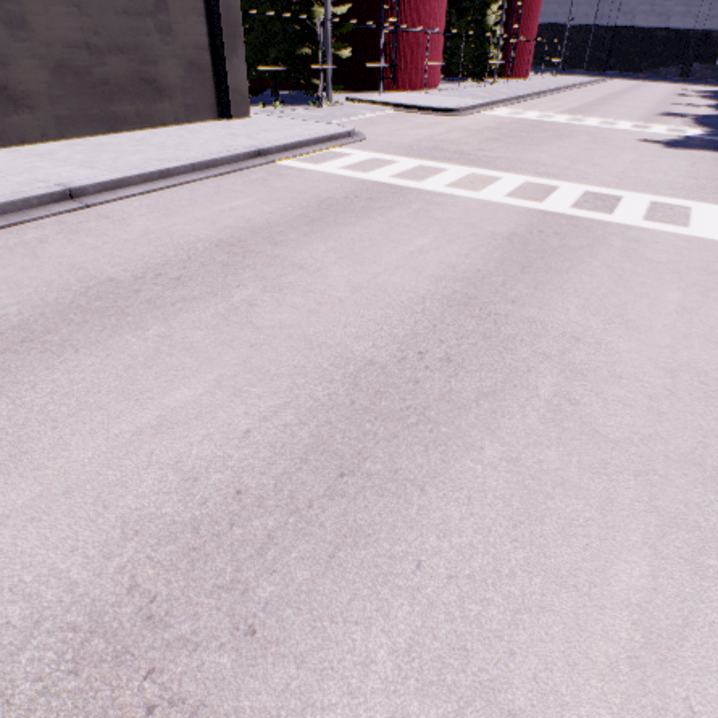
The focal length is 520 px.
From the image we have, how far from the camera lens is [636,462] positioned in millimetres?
3936

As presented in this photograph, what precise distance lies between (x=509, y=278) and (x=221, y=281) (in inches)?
152

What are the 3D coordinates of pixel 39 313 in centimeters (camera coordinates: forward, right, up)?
(597, -349, 48)

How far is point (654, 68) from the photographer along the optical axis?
68000 millimetres

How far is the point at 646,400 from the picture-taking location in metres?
4.66

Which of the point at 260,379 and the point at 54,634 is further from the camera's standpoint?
the point at 260,379

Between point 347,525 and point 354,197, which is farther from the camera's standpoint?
point 354,197

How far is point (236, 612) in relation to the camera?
2.88 meters

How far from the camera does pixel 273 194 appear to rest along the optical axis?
34.8 feet

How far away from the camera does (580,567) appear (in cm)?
311

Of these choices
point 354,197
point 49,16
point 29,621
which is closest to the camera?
point 29,621

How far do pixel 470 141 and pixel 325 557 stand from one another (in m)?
16.8

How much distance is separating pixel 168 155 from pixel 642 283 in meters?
10.2

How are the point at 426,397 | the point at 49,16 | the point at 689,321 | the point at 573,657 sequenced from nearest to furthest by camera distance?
the point at 573,657 → the point at 426,397 → the point at 689,321 → the point at 49,16

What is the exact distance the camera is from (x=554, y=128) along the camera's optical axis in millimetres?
20724

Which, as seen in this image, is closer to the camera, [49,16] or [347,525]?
[347,525]

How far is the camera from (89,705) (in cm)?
248

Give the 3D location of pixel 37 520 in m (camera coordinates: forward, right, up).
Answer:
(3.46, -2.07, -1.06)

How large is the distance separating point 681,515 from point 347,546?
2.37 metres

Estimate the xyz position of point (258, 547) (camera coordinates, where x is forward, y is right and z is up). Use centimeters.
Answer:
(326, -62, -120)

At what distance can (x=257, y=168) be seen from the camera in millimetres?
12540

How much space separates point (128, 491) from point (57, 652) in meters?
1.14

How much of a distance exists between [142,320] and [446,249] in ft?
14.9
